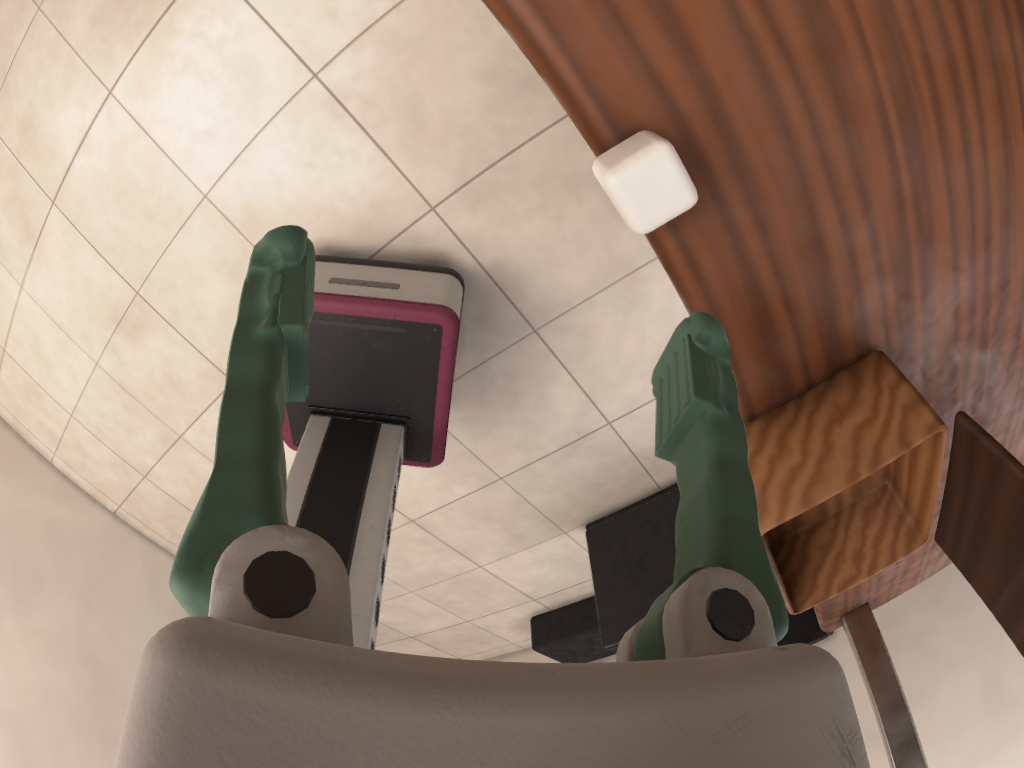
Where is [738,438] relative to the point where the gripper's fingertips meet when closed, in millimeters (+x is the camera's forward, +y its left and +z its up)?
(-32, -55, -33)

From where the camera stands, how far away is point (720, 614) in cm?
6.3

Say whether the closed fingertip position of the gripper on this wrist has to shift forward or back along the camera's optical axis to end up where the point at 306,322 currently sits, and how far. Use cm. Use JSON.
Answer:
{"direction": "back", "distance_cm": 4.0}

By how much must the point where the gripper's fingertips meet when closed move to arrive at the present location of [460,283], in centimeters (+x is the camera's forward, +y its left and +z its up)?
(85.6, 10.2, 18.6)

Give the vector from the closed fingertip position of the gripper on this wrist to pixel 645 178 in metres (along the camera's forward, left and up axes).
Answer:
(0.039, -0.055, 0.058)

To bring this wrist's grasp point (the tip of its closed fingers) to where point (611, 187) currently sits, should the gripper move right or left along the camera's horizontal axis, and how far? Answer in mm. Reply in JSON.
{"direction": "right", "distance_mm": 42}

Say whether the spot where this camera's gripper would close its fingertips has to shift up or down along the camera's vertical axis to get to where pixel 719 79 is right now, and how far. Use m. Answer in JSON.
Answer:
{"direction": "up", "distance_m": 0.113}

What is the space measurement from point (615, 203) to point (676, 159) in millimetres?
31

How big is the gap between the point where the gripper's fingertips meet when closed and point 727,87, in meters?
0.155

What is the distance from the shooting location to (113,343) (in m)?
1.121

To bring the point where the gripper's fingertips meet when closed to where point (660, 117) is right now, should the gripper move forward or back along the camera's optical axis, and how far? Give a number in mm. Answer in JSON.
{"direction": "forward", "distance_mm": 52}

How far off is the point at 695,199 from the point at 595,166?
0.044 metres

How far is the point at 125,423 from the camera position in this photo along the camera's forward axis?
1315 millimetres

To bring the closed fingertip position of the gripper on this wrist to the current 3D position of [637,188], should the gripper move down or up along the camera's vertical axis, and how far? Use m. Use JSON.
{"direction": "up", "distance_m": 0.055}

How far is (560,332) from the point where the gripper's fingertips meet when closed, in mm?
1052

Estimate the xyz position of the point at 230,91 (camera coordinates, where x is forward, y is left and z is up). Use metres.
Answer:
(0.769, 0.581, 0.603)

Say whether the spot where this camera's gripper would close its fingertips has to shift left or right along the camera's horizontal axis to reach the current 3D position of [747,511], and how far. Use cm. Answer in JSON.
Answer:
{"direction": "right", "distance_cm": 4.9}

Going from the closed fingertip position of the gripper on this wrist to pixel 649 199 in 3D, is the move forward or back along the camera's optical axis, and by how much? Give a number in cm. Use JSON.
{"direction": "forward", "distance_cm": 4.4}

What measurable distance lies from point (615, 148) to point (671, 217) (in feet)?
0.125

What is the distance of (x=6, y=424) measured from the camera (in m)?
1.297
